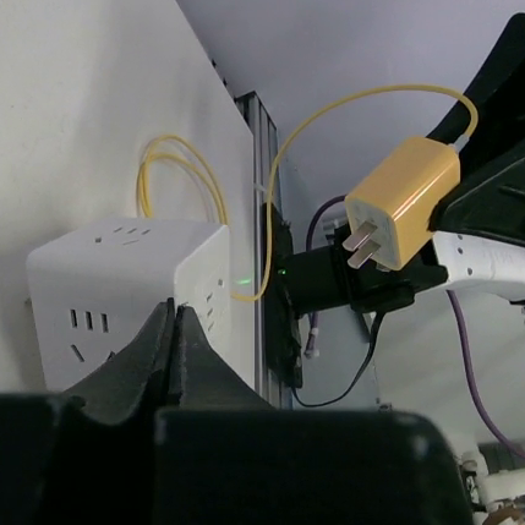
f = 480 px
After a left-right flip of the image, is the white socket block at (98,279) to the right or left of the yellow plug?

Right

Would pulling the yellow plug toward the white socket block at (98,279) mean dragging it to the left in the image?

Yes

